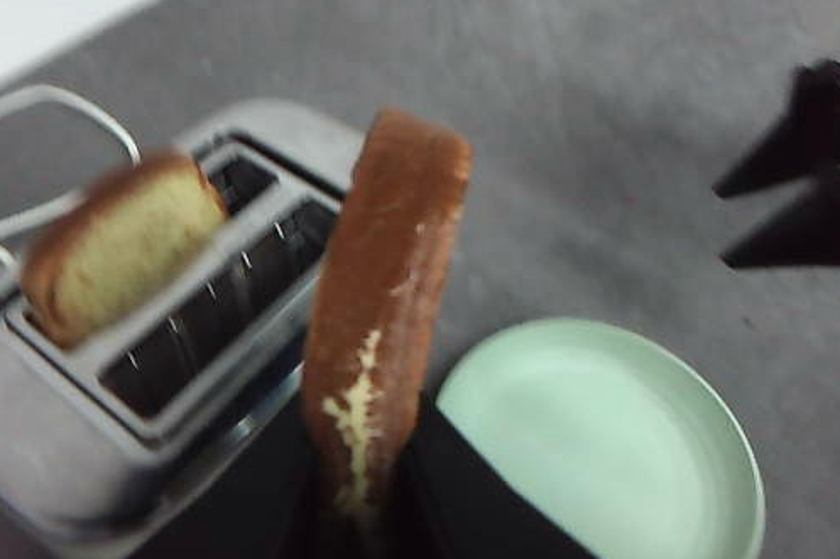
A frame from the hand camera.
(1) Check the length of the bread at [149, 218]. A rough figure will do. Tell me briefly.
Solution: Estimated 0.10 m.
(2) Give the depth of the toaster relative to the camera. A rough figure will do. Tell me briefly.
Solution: 0.32 m from the camera.
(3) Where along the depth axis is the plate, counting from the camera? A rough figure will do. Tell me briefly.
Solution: Roughly 0.52 m.
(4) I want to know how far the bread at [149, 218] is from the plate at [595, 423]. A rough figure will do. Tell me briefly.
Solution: They're about 0.33 m apart.
